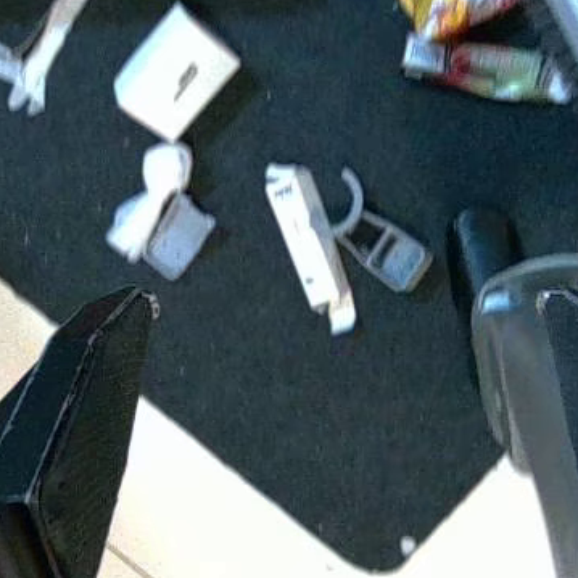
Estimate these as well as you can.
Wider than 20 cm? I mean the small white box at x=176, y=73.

Nope.

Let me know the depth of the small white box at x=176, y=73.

59.2 cm.

